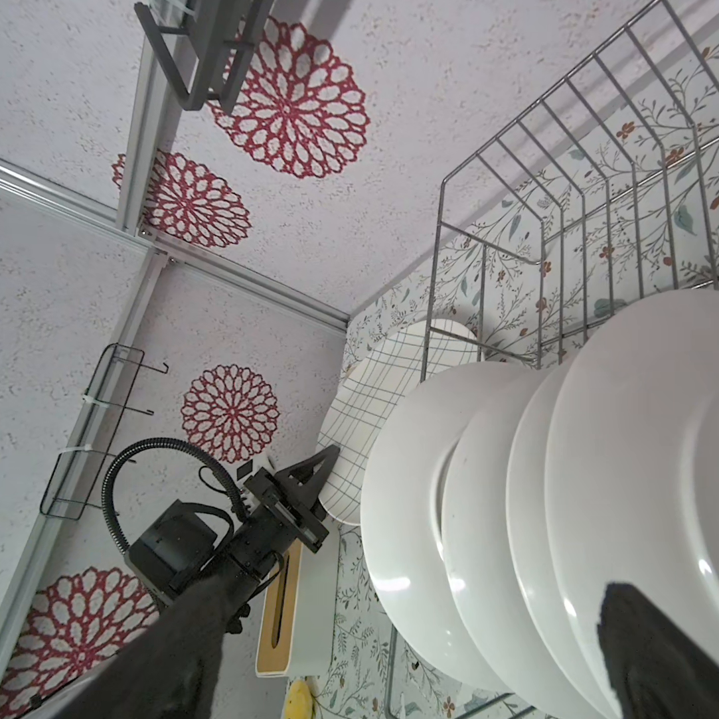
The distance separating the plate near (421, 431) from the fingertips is 208 mm.
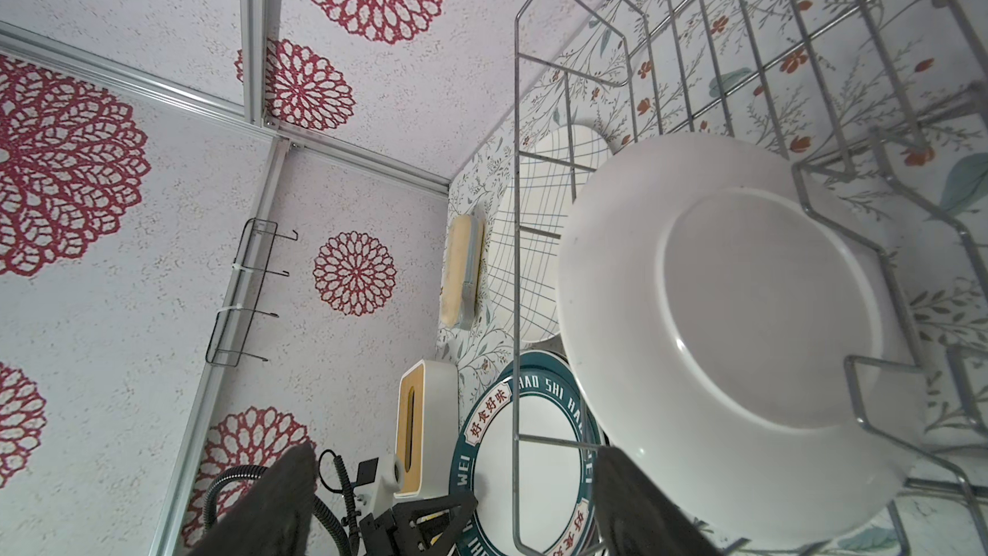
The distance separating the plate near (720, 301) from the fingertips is 133 mm.
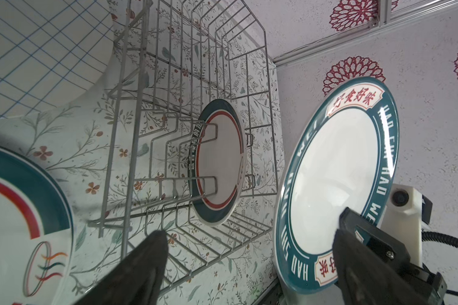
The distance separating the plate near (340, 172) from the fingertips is 145 mm.
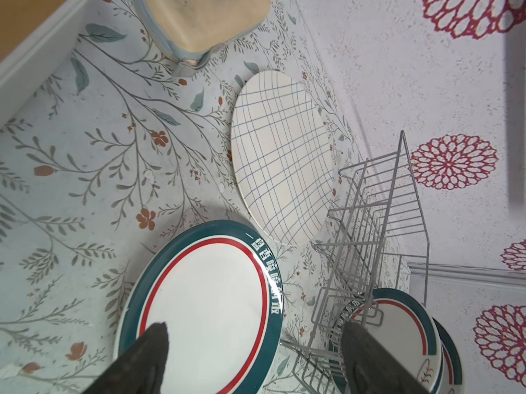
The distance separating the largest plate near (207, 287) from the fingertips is 169 mm.
